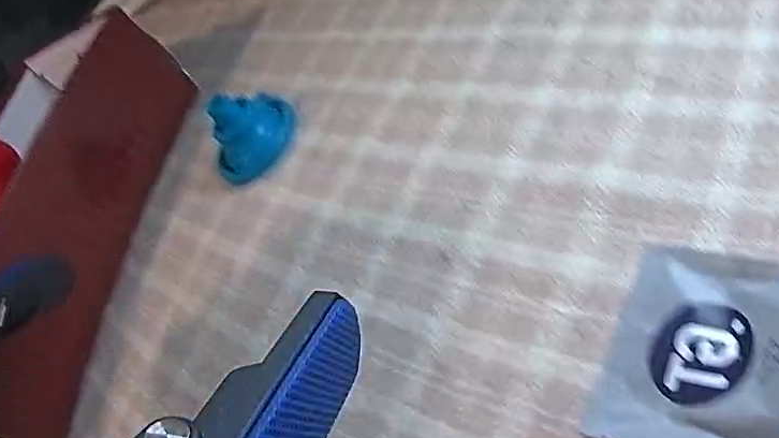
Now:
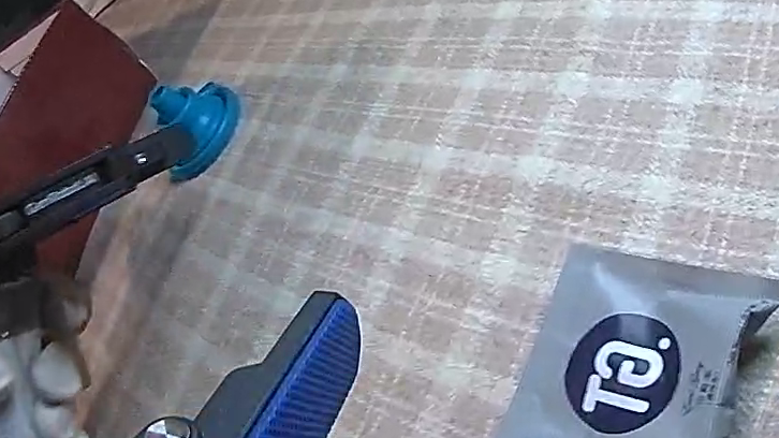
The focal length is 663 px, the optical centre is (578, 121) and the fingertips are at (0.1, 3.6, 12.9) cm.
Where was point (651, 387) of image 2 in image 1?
[728, 363]
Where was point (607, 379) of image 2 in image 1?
[688, 359]
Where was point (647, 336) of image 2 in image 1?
[721, 320]
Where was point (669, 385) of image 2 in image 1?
[743, 361]
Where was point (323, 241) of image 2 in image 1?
[396, 244]
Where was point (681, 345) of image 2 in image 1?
[754, 326]
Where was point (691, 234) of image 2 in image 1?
[754, 233]
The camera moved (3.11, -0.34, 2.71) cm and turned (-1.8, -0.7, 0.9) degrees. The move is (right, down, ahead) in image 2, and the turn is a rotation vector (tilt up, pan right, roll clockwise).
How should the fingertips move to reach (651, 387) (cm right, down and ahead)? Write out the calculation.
Same point in image 1: (728, 363)
Lens distortion: too large to triangulate
Estimated depth: about 17.3 cm
Right of the camera: about 2.0 cm
Down from the camera: about 7.4 cm
From the fingertips = (right, down, depth) - fingertips = (2.0, 7.4, 17.3) - (0.1, 3.6, 12.9) = (1.9, 3.8, 4.4) cm
Between the fingers? no
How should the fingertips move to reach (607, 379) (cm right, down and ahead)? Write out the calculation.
Same point in image 1: (688, 359)
Lens distortion: small
Corrected for the turn = (688, 359) rotated by (1.8, 0.7, -0.9) degrees = (699, 334)
Shift in x = 699 - 607 = 92 px
Pixels from centre = 699 - 578 = 121 px
Depth = (focal length * move right - pixels from centre * move ahead) / shift = (663 * 3.11 - 121 * 2.71) / 92 = (2061.93 - 327.91) / 92 = 1734.02 / 92 = 18.8 cm
Right of the camera: about 0.9 cm
Down from the camera: about 7.7 cm
From the fingertips = (right, down, depth) - fingertips = (0.9, 7.7, 18.8) - (0.1, 3.6, 12.9) = (0.8, 4.1, 5.9) cm
Between the fingers? no
